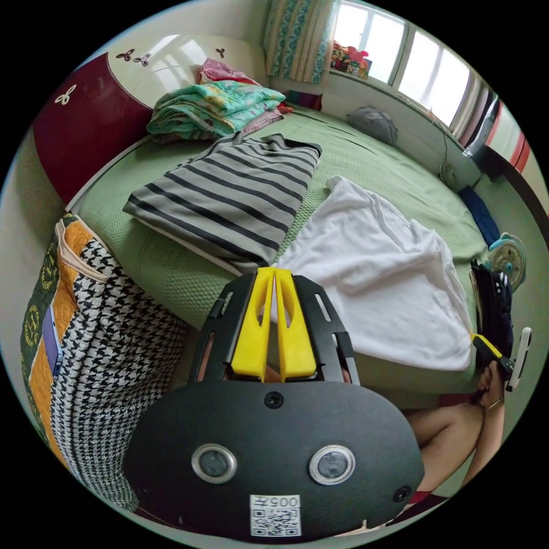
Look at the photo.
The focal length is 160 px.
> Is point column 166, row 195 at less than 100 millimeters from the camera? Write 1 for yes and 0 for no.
0
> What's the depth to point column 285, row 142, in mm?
about 312 millimeters
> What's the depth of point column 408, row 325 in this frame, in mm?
about 207 millimeters
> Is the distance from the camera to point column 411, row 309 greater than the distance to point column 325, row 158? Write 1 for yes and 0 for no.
0
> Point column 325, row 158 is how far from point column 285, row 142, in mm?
about 137 millimeters
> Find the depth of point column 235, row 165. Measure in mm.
about 240 millimeters
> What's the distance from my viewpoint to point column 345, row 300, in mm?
about 220 millimeters
